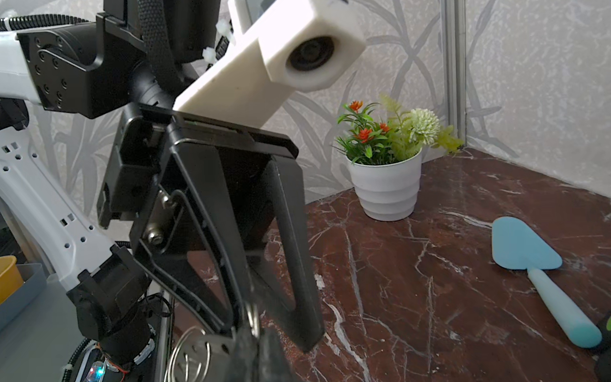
<question>From this vantage point, how far off is the point at (x=35, y=45)?
[a] 94 mm [b] 194 mm</question>
<answer>[b] 194 mm</answer>
<question>From this vantage point, how far off is the point at (x=240, y=355)?
[a] 17 mm [b] 176 mm [c] 81 mm [d] 37 mm</question>
<answer>[c] 81 mm</answer>
<question>From this vantage point, how far off is the point at (x=25, y=210)?
[a] 332 mm [b] 163 mm [c] 80 mm [d] 39 mm</question>
<answer>[a] 332 mm</answer>
